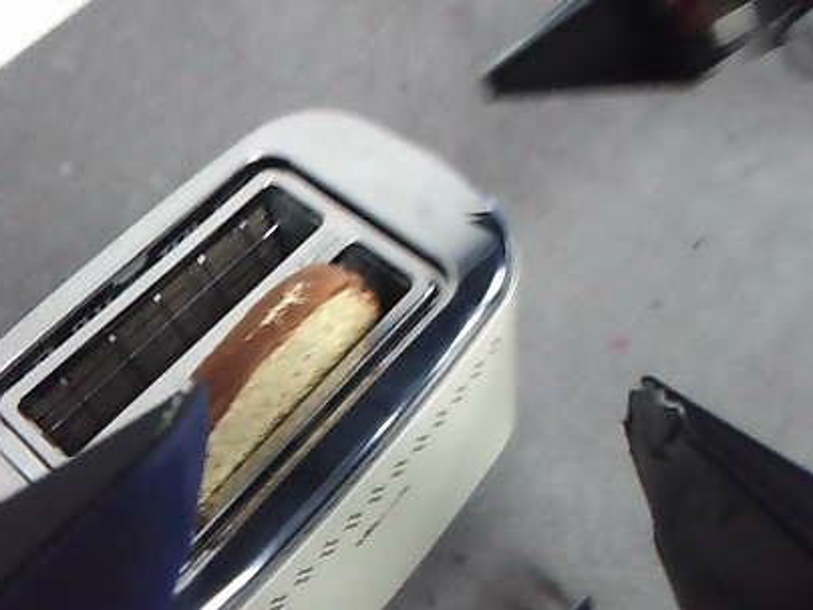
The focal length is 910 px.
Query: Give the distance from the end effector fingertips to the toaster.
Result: 8.7 in.
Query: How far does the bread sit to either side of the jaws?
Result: Left: 1.7 in.
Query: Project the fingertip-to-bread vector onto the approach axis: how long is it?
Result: 7.3 in.
